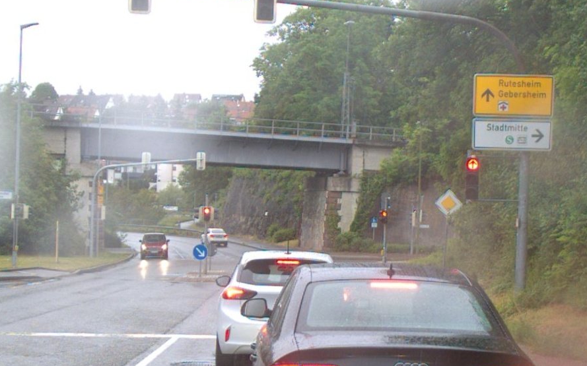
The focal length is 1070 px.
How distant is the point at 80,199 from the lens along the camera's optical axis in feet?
224

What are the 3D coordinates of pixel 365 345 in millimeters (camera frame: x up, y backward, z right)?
(-833, -5687, 388)

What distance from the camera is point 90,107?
251 feet

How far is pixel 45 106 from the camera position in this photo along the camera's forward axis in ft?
249

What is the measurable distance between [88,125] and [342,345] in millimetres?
72625

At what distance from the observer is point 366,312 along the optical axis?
5.73 metres

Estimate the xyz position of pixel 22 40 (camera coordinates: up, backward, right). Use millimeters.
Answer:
(5748, -45885, -11485)

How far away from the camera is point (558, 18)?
103 ft

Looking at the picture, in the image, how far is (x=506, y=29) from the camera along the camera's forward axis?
117 feet

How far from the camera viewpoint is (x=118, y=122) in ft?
253

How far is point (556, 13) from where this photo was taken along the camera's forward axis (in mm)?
27004

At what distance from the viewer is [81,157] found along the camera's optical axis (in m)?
76.9

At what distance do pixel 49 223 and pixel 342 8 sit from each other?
149 ft

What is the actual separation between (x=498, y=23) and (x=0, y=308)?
20.8 metres

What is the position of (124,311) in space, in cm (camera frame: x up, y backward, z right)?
(-280, -2436, -386)
